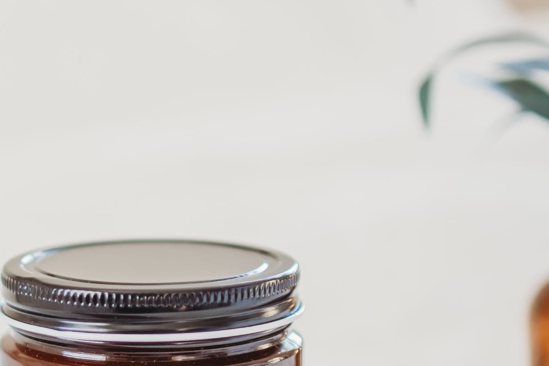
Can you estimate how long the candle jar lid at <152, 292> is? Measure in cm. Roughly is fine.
roughly 7 cm
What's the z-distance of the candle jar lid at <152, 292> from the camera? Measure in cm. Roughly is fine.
roughly 49 cm
